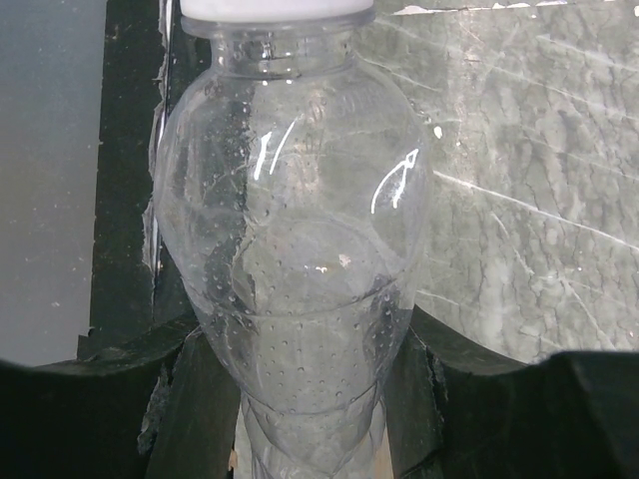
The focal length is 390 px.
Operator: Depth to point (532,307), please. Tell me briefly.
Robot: From where the picture was taken, point (532,307) is about 24.5cm away.
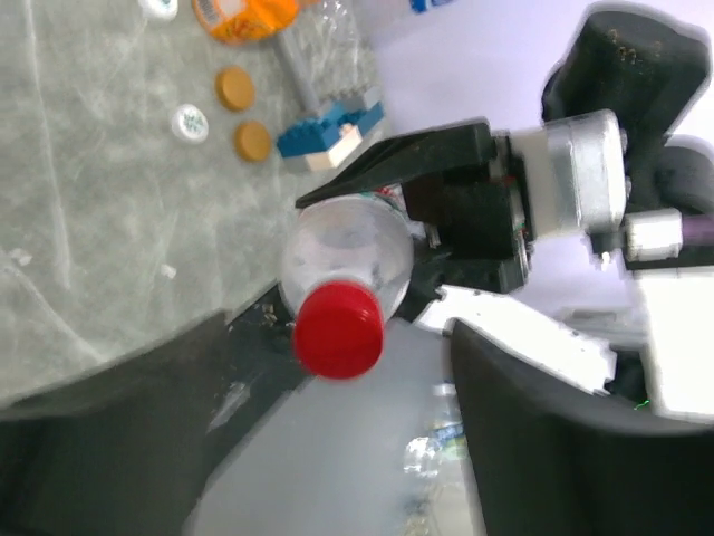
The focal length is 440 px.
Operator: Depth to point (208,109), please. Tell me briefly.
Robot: From where the picture was taken, point (208,109) is about 39.8cm away.
